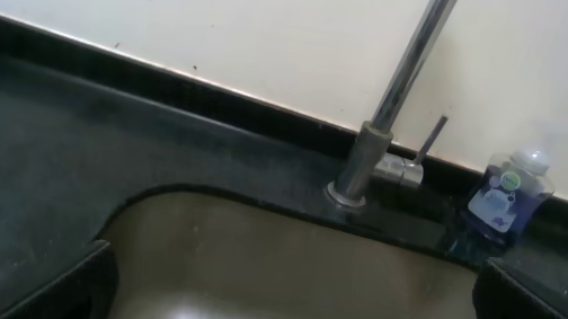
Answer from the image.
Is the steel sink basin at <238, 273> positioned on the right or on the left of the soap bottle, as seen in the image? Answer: Left.
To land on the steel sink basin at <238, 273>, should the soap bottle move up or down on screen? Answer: Down.
